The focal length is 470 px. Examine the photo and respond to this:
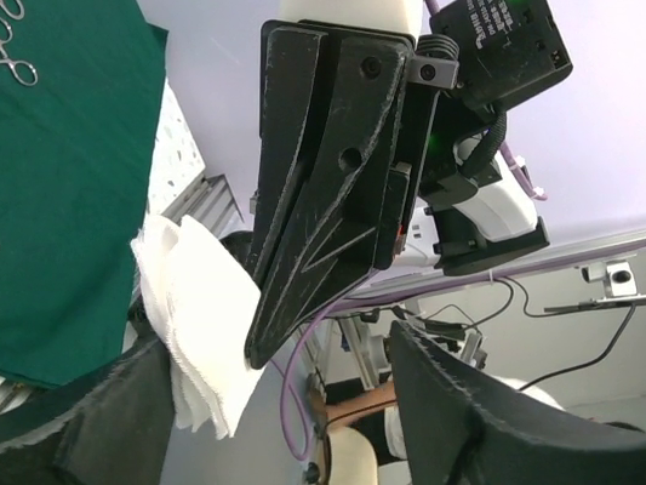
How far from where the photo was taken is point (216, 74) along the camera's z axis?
0.768m

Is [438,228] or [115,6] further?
[115,6]

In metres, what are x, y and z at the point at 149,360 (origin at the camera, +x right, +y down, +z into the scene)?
(-0.041, 0.028, 0.111)

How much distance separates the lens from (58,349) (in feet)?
1.333

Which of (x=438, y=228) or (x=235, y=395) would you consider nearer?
(x=235, y=395)

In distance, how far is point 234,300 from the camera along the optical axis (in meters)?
0.154

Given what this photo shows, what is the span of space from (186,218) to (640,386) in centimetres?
320.8

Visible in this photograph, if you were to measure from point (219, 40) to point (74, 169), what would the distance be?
1.205 ft

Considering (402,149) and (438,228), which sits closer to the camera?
(402,149)

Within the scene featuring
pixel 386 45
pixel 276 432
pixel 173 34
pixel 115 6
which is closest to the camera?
pixel 386 45

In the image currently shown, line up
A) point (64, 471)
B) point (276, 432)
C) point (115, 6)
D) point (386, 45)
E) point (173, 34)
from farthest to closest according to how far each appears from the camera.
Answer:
point (276, 432)
point (173, 34)
point (115, 6)
point (386, 45)
point (64, 471)

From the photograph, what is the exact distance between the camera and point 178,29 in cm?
73.7

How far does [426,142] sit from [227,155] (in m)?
0.683

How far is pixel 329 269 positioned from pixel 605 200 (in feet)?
2.465

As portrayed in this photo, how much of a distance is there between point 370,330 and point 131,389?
1519 mm

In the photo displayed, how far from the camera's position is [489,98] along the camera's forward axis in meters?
0.256

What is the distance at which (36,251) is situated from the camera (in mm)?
412

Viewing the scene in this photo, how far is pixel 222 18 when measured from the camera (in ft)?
2.375

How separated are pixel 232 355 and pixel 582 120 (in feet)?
2.469

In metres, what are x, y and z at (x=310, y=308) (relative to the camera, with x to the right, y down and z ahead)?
(-0.005, 0.027, 0.192)

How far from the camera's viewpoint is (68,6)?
533mm

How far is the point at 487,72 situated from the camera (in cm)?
23.9

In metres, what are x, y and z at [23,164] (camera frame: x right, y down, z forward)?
(-0.271, -0.071, 0.420)
